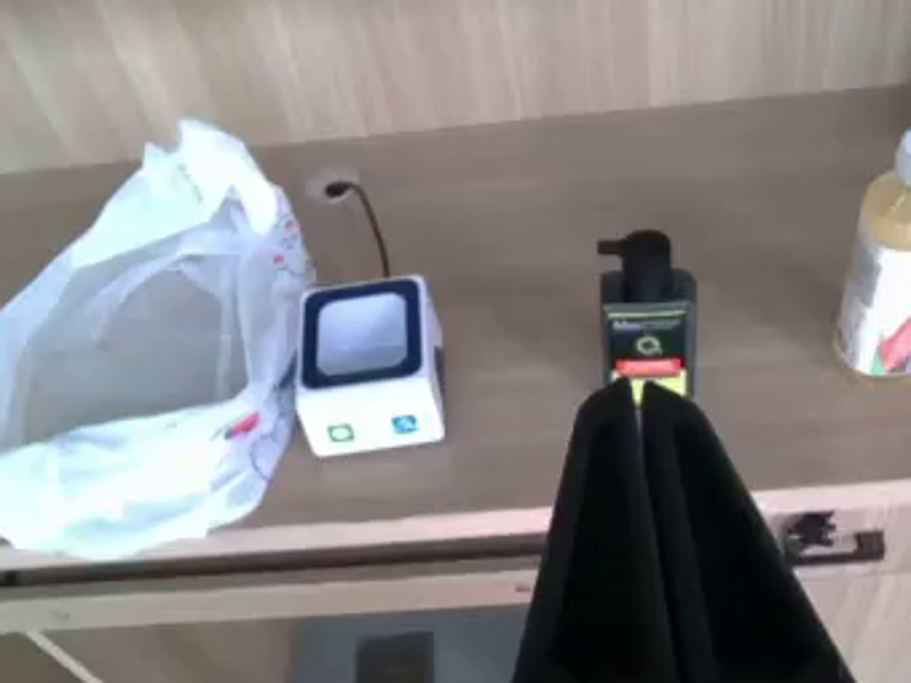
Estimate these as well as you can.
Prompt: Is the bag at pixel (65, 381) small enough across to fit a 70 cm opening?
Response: Yep.

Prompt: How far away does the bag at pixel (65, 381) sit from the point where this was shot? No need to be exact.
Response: About 65 cm.

